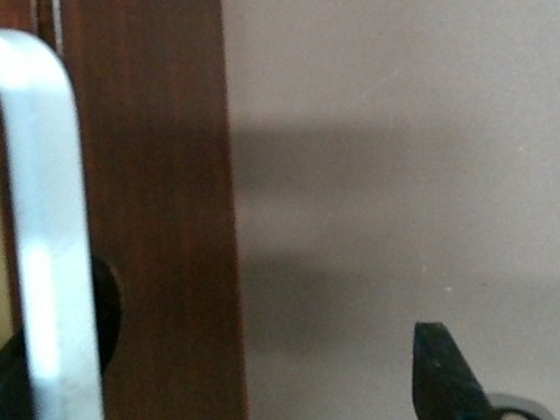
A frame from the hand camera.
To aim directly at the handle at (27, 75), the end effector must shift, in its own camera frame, up.
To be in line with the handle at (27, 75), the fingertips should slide 37 mm to the left.
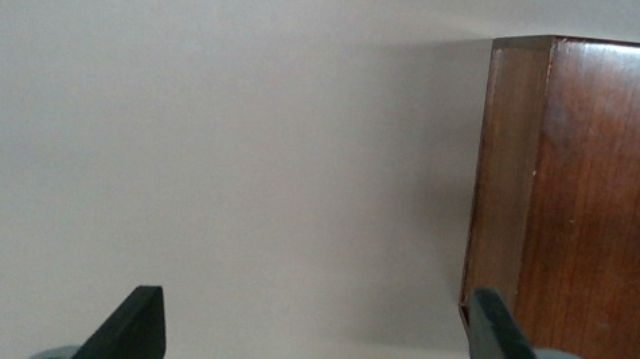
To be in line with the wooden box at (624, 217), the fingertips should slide 240 mm to the right.
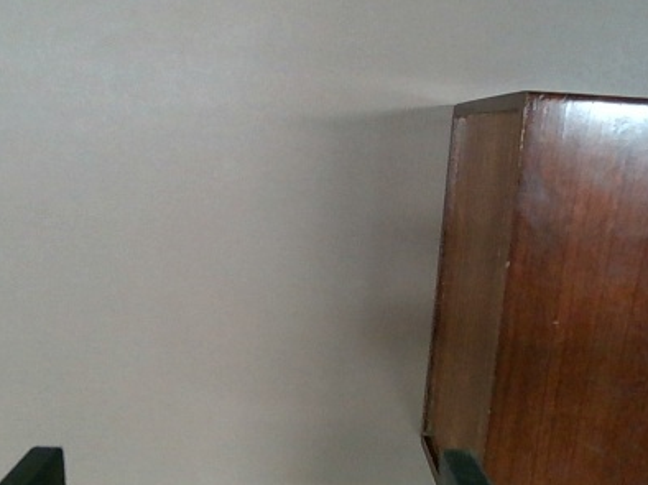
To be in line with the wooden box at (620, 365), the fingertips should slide 236 mm to the right.
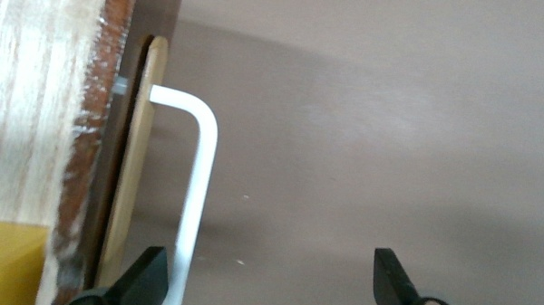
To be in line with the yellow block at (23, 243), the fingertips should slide 106 mm to the left.
